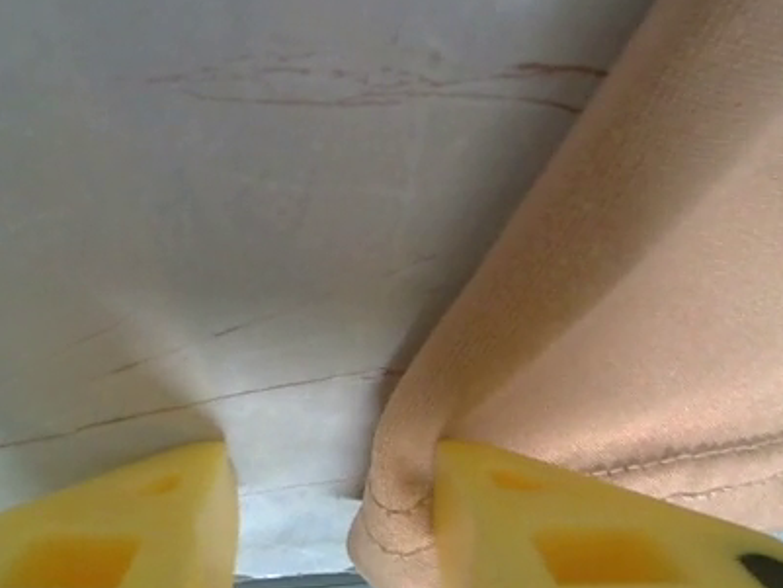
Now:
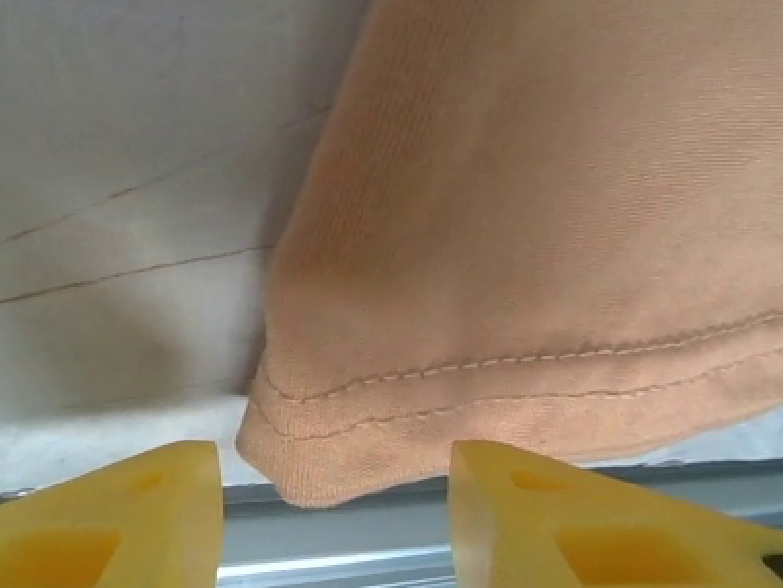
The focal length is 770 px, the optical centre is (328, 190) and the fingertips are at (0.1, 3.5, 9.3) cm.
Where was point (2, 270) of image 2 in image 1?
[103, 397]
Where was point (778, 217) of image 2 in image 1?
out of view
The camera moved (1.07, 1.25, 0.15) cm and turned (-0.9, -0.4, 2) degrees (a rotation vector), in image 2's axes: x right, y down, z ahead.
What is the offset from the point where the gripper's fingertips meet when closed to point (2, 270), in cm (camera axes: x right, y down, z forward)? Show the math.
Match in image 1: (103, 397)
Lens distortion: small
Without the rotation = (103, 397) rotated by (0.9, 0.4, -2) degrees = (117, 391)
Disparity in y = 391 - 270 = 121 px
Pixels from centre = 391 - 190 = 201 px
Depth = (focal length × move down - pixels from centre × move ahead) / disparity = (770 × 1.25 - 201 × 0.15) / 121 = (962.5 - 30.15) / 121 = 932.35 / 121 = 7.7 cm
Right of the camera = (x - centre x) × depth / focal length = (2 - 328) × 7.7 / 770 = -3.3 cm
Down from the camera = (y - centre y) × depth / focal length = (270 - 190) × 7.7 / 770 = 0.8 cm
Offset = (right, down, depth) - fingertips = (-3.3, 0.8, 7.7) - (0.1, 3.5, 9.3) = (-3.4, -2.7, -1.6) cm
Between the fingers? no
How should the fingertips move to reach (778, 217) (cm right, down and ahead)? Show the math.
Match in image 1: out of view, so can't triangulate
Estimated depth ≈ 10.3 cm
Right of the camera = (x - centre x) × depth / focal length = (778 - 328) × 10.3 / 770 = 6.0 cm
Down from the camera = (y - centre y) × depth / focal length = (217 - 190) × 10.3 / 770 = 0.4 cm
Offset = (right, down, depth) - fingertips = (6.0, 0.4, 10.3) - (0.1, 3.5, 9.3) = (5.9, -3.1, 1.0) cm
Between the fingers? no
